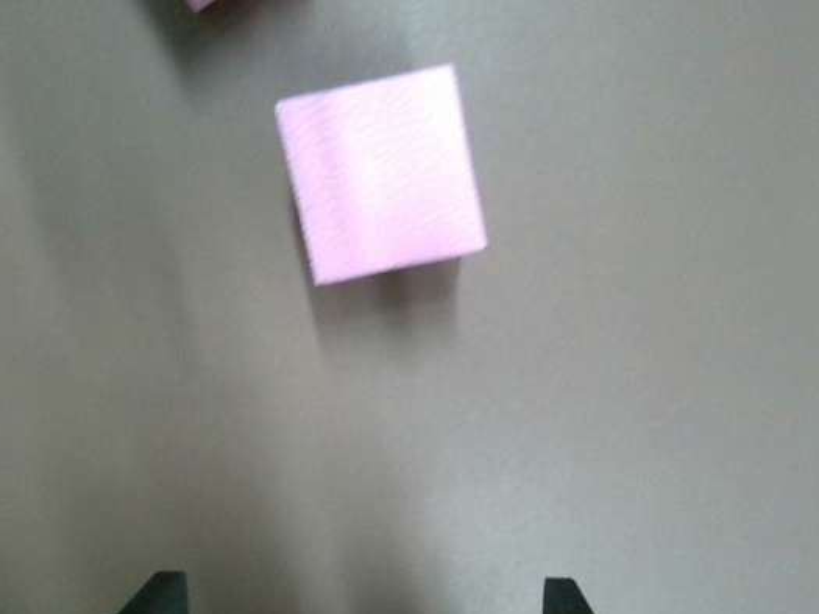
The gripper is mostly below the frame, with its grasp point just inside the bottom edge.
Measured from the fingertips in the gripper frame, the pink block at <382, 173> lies 0.1 in right, 5.0 in up and 1.8 in forward.
